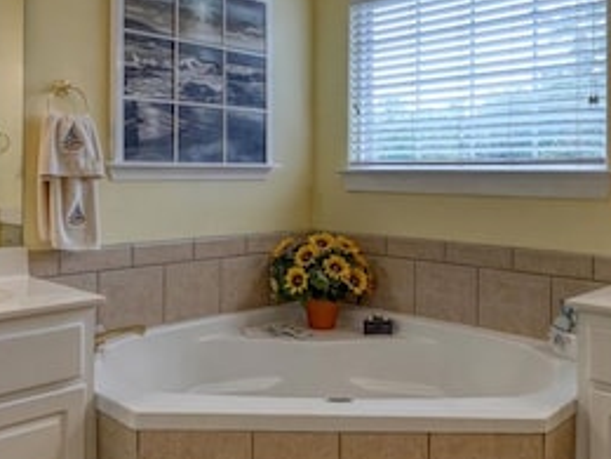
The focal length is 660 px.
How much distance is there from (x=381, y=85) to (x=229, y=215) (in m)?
0.91

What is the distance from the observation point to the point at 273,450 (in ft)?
5.95

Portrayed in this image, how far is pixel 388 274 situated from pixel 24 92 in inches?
65.2

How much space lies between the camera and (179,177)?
2640mm

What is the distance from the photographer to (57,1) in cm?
222

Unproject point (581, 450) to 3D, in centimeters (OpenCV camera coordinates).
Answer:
(77, 61, 197)

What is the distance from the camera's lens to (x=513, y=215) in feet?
8.45

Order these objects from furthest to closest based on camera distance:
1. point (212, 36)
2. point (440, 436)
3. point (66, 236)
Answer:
point (212, 36) → point (66, 236) → point (440, 436)

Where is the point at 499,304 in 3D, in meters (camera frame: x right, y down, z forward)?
(0.74, 0.28, 2.62)

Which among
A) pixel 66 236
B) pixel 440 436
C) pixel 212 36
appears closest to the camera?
pixel 440 436

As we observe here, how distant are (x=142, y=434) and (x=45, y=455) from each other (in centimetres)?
28

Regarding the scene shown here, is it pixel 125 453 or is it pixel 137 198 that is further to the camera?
pixel 137 198

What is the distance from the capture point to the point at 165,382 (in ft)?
8.40

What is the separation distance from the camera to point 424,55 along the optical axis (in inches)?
110

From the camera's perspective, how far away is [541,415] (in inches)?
72.6

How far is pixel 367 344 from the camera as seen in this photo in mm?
2749

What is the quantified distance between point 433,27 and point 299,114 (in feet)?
2.45

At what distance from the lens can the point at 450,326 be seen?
8.95 ft

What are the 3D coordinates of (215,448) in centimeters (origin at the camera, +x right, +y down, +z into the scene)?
(-25, 57, 181)

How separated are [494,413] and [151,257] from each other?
1.36 metres

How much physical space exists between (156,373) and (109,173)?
77 centimetres

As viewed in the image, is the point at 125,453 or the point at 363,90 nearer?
the point at 125,453

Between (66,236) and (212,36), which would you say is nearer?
(66,236)
